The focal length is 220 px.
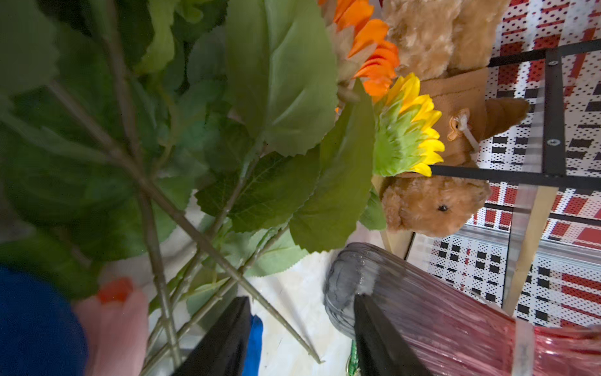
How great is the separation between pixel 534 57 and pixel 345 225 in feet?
1.171

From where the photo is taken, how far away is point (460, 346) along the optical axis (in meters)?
0.186

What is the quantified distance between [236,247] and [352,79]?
0.408ft

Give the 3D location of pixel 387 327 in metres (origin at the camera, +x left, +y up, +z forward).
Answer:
(-0.029, -0.044, 0.075)

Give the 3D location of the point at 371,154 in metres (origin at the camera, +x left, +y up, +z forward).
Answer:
(-0.037, 0.016, 0.115)

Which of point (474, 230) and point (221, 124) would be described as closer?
point (221, 124)

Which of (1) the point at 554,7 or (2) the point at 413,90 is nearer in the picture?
(2) the point at 413,90

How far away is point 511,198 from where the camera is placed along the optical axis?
21.38 inches

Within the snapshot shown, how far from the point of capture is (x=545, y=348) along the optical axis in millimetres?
159

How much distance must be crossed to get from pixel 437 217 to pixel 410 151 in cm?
15.9

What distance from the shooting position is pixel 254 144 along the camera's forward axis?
12.6cm

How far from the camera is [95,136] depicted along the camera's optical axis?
0.073m

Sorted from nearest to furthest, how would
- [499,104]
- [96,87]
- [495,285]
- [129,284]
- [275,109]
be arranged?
[96,87] < [129,284] < [275,109] < [499,104] < [495,285]

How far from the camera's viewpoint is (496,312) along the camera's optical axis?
18.7 centimetres

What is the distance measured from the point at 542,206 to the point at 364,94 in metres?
0.199

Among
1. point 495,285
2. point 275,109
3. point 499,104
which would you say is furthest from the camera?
point 495,285

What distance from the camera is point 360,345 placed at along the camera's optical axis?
0.087 metres

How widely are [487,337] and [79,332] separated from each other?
256 mm

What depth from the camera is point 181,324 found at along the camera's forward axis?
0.141m

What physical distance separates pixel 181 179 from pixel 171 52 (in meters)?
0.054

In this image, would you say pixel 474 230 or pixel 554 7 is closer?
pixel 554 7

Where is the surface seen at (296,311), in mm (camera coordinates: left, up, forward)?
(4, -118, 227)

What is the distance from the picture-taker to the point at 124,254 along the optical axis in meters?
0.101
